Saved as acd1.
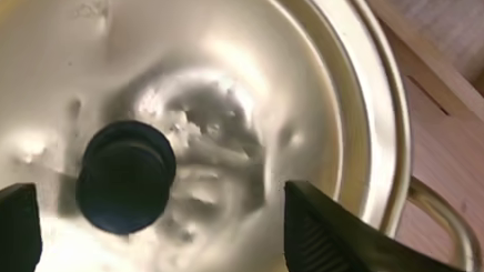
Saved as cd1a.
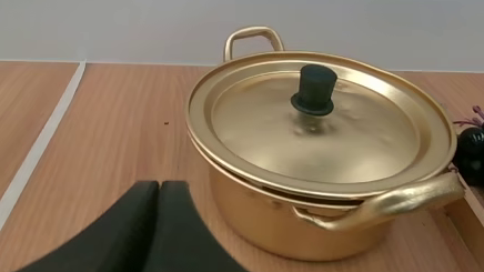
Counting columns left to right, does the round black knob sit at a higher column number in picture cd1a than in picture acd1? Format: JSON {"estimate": "yes"}
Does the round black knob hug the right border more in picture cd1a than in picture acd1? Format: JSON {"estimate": "yes"}
